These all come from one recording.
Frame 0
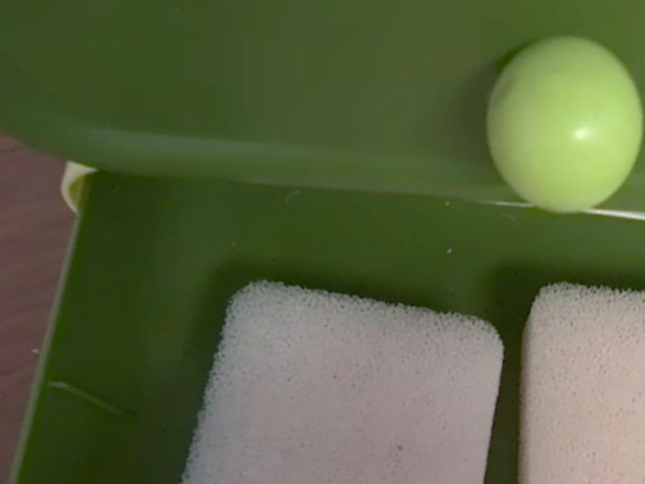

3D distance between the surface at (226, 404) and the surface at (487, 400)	6.2 cm.
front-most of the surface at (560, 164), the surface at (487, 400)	The surface at (560, 164).
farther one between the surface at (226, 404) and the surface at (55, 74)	The surface at (226, 404).
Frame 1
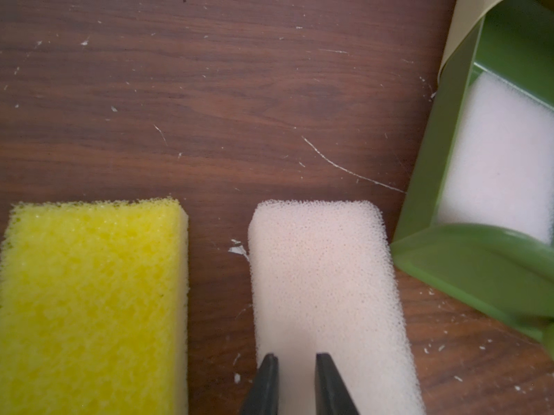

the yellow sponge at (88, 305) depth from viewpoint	10.2 cm.
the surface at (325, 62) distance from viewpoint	19.6 cm.
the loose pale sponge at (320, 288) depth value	11.0 cm.
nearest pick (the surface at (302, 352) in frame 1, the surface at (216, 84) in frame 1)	The surface at (302, 352) in frame 1.
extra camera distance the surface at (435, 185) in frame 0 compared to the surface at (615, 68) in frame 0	4.2 cm.
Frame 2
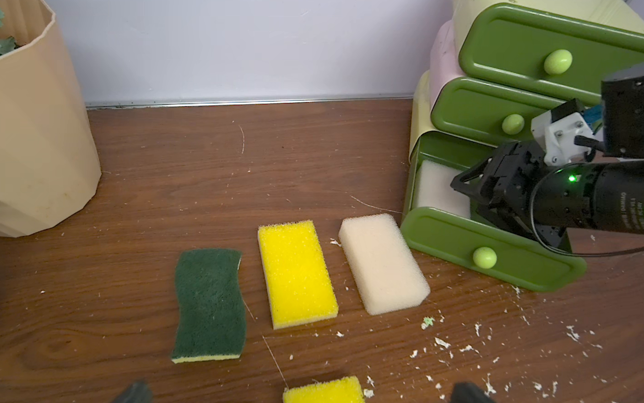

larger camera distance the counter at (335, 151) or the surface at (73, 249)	The counter at (335, 151).
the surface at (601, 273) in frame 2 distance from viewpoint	44.9 cm.
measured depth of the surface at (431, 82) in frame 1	20.3 cm.
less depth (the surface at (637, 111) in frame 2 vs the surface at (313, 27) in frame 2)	The surface at (637, 111) in frame 2.
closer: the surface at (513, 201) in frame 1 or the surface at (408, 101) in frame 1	The surface at (513, 201) in frame 1.
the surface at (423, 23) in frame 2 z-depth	58.7 cm.
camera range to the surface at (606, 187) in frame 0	8.8 cm.
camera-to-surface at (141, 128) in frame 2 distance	47.4 cm.
